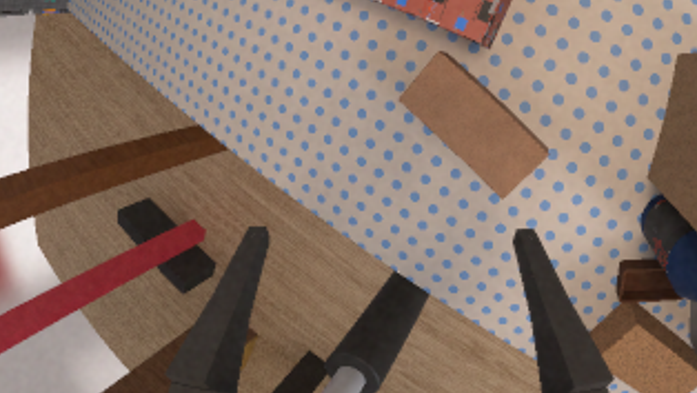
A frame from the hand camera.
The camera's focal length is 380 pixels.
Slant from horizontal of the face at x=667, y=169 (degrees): 90
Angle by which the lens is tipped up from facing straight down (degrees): 33
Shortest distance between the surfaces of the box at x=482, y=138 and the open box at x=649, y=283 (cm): 15.0
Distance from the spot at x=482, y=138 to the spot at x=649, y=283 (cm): 25.3
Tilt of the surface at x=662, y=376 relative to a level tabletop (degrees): 0
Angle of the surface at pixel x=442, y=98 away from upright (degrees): 90
